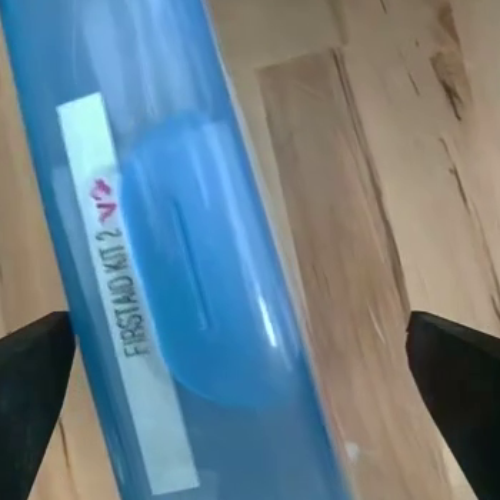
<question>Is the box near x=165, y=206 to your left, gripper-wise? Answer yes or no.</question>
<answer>yes</answer>
